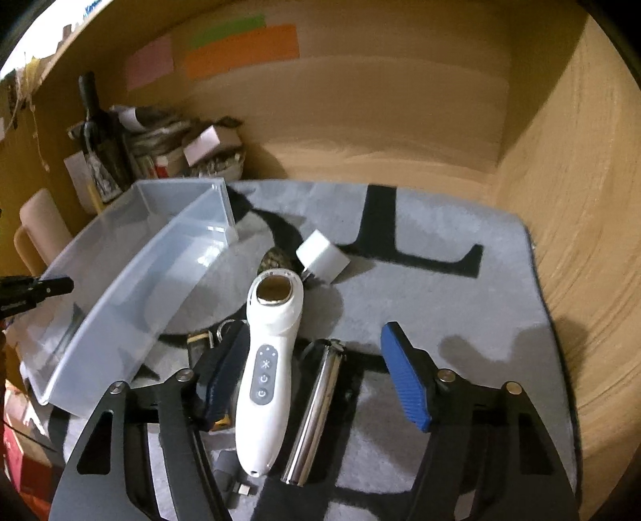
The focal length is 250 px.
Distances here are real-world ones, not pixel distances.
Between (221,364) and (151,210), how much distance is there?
305 millimetres

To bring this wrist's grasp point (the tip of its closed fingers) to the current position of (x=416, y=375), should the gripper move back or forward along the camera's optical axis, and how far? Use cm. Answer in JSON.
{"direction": "back", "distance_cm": 5.4}

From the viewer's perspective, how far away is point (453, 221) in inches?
10.40

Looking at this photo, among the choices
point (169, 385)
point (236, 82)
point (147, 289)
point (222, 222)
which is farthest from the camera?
point (236, 82)

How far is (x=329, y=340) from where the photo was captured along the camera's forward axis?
16.6cm

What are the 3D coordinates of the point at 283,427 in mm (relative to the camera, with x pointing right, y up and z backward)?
(-19, -97, -126)

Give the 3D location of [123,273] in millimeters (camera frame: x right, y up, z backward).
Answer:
(-134, -5, -138)

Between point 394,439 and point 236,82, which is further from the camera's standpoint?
point 236,82

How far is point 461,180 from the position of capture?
1.095 ft

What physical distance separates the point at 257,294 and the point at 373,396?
0.109 meters

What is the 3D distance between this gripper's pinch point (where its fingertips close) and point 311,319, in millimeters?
68

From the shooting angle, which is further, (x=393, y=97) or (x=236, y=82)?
(x=236, y=82)

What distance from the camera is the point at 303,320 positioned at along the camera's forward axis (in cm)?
19.6

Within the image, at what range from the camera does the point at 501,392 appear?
61mm

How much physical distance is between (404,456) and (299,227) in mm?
248

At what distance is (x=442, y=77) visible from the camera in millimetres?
235

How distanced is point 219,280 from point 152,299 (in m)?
0.074

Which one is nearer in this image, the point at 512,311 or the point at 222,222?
the point at 512,311

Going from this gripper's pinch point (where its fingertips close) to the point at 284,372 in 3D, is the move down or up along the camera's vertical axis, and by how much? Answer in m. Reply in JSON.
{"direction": "down", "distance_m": 0.032}

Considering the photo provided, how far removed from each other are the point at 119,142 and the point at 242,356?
0.388 m

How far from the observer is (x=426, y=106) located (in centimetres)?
27.5

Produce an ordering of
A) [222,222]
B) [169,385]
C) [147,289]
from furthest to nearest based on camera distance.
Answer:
[222,222]
[147,289]
[169,385]

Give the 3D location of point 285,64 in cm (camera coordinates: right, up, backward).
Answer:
(-4.3, 30.2, -27.7)

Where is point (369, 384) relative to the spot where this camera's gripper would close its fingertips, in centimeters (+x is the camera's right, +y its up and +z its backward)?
(3.7, -4.4, -2.4)

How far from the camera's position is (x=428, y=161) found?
0.334 metres

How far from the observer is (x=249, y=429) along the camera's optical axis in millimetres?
121

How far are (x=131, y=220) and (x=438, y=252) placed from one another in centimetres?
38.6
